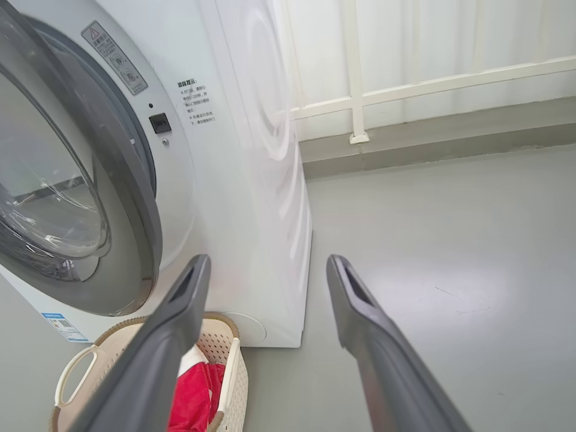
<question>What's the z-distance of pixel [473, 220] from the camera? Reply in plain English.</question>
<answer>84.9 cm.</answer>
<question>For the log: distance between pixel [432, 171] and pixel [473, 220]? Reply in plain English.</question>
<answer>Just about 32.4 cm.</answer>
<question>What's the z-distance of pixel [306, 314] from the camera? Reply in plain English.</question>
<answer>Depth: 67.2 cm.</answer>
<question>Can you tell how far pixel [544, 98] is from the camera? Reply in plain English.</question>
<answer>Its depth is about 126.2 cm.</answer>
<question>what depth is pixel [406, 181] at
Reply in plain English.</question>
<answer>110.5 cm or so.</answer>
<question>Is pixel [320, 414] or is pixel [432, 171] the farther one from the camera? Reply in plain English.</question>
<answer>That would be pixel [432, 171].</answer>
